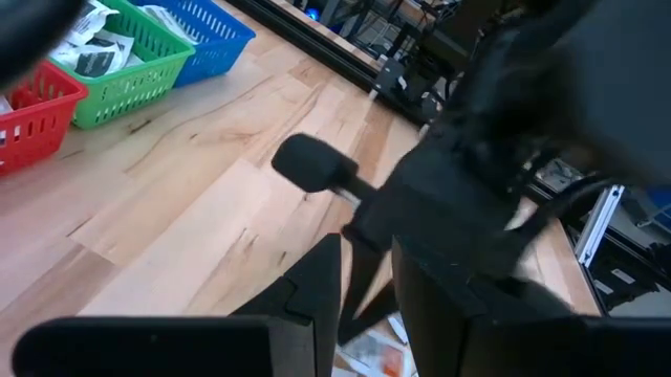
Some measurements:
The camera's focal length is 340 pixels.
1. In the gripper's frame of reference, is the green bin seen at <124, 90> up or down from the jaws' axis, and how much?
Move 4.0 cm up.
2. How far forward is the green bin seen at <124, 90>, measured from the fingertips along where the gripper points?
Something like 17.2 cm.
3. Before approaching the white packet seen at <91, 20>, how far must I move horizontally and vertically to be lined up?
Translate 22.3 cm left and 9.5 cm up.
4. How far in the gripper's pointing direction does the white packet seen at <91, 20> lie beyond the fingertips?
22.4 cm from the fingertips.
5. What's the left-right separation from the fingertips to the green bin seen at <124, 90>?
It's 17.5 cm left.
